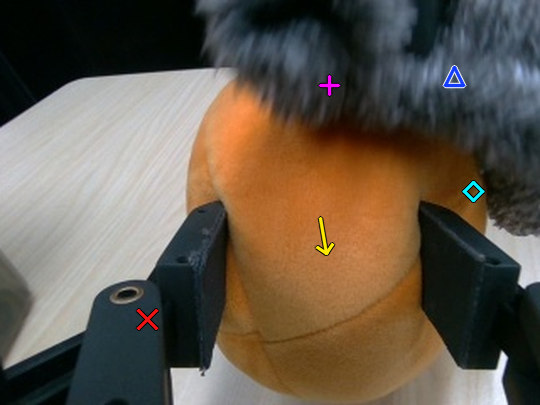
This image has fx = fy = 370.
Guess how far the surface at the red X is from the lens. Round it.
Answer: Around 0.06 metres.
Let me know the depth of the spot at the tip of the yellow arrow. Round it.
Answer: Around 0.08 metres.
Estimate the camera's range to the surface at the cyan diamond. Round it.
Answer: Around 0.09 metres.
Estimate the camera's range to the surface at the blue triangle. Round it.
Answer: Around 0.07 metres.
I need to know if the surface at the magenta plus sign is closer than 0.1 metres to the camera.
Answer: Yep.
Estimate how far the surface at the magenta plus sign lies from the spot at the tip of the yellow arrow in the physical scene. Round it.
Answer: Around 0.04 metres.
